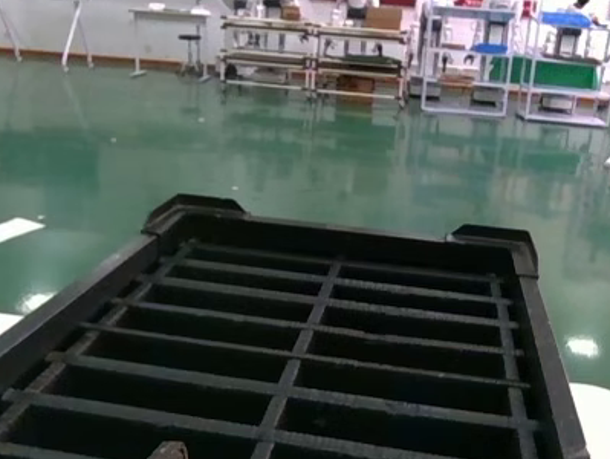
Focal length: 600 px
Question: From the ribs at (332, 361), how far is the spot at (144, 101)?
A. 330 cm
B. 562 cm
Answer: B

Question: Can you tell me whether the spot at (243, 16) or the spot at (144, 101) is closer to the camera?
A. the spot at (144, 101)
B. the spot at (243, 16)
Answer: A

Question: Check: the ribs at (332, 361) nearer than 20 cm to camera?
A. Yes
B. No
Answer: B

